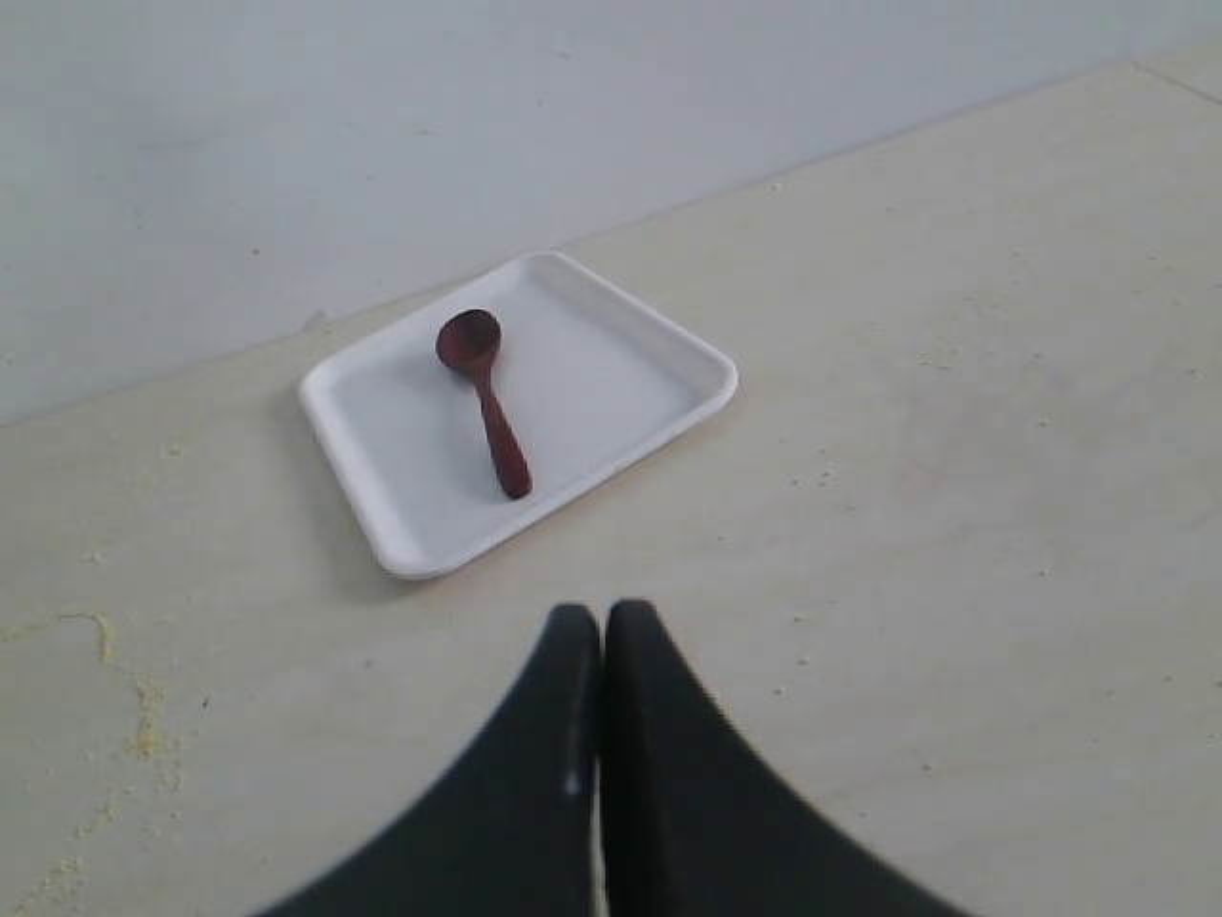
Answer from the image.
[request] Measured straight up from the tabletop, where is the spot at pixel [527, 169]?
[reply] 6.3 cm
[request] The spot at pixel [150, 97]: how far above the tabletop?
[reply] 18.2 cm
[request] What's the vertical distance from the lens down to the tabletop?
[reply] 27.0 cm
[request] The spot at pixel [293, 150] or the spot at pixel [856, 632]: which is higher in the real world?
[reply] the spot at pixel [293, 150]
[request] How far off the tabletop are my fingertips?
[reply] 17.9 cm
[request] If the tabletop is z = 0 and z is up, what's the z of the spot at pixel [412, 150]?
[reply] 10.0 cm
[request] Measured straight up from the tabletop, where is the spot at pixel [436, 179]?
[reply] 7.7 cm
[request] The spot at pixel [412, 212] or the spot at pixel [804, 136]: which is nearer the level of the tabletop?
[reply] the spot at pixel [804, 136]
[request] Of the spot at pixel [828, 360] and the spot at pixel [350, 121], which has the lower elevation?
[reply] the spot at pixel [828, 360]
